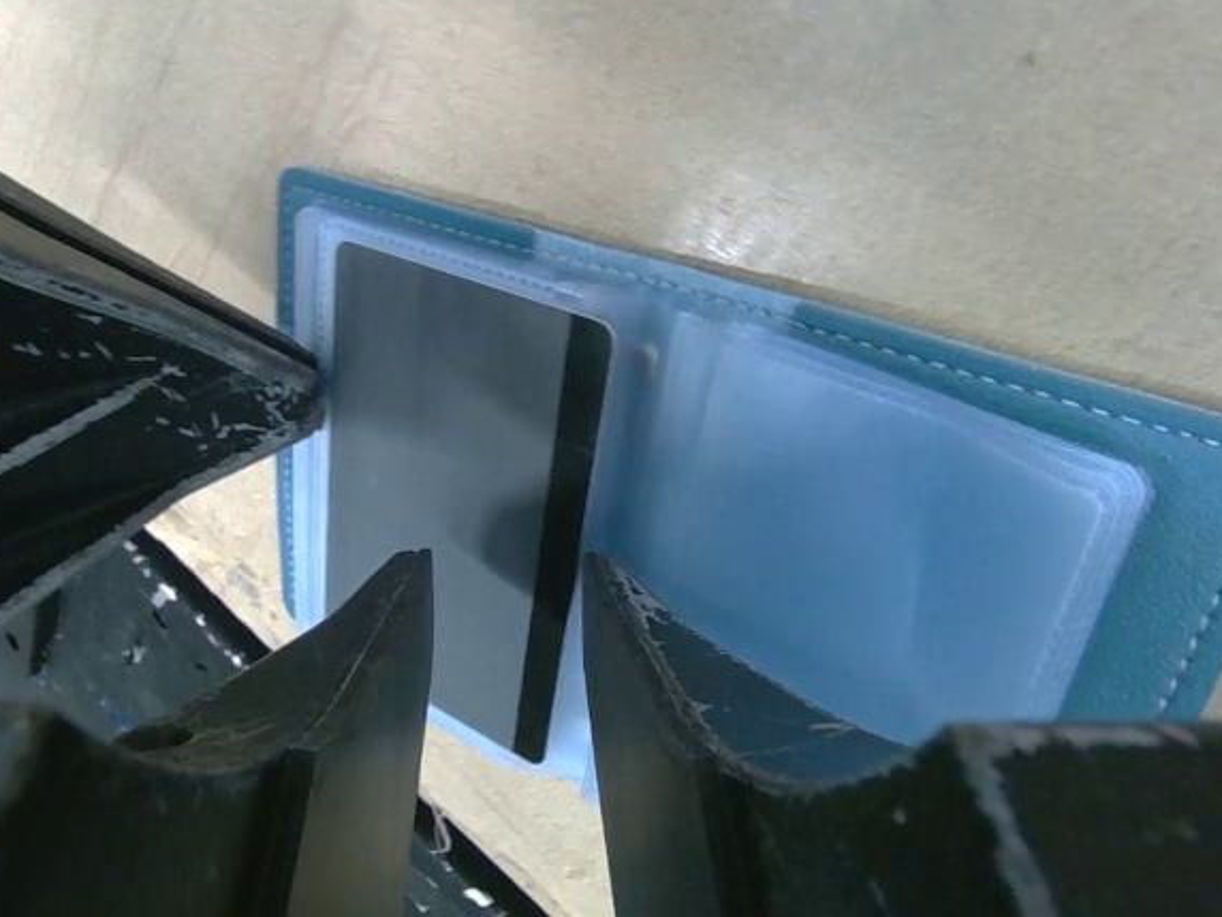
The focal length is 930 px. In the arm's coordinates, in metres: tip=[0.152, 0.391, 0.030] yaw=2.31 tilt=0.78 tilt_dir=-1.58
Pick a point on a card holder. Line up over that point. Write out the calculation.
Card holder: at (966, 533)
Where the gripper would land: (528, 564)
Offset right in the image: about 0.063 m
Offset up in the image: about 0.021 m
Image right, in the arm's axes = (cos(yaw), sin(yaw)) = (cos(2.31), sin(2.31)) = (-0.674, 0.739)
Image up, in the arm's axes = (-sin(yaw), cos(yaw)) = (-0.739, -0.674)
Move = offset right * image right + offset up * image up = 0.063 * (-0.674, 0.739) + 0.021 * (-0.739, -0.674) = (-0.058, 0.032) m
Target = tip + move = (0.152, 0.391) + (-0.058, 0.032) = (0.094, 0.423) m
Distance to move = sqrt((-0.058)^2 + 0.032^2) = 0.066 m
Already lined up (within 0.02 m)? 0.066 >= 0.02, so no
